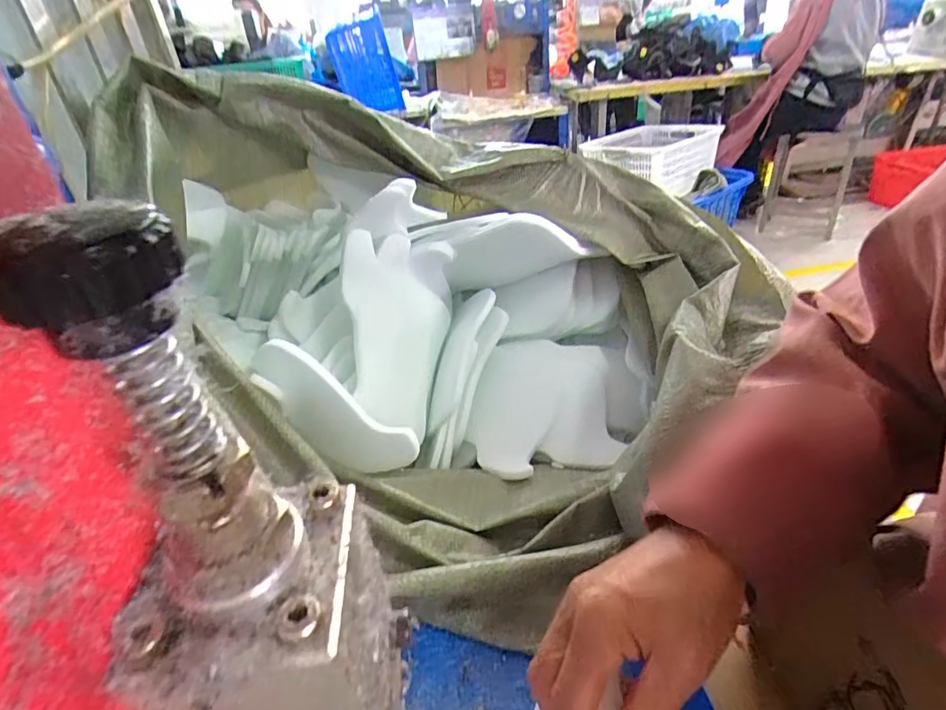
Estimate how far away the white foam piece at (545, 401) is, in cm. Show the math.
Edge pixels: (472, 443), (624, 445)
True span ≈ 16.9 cm
Span in pixels = √((624 − 472)² + (445 − 443)²) = 152 px
Focal length ≈ 530 px
Depth = focal length × true span / span in pixels = 530 × 16.9 / 152 = 58.9 cm
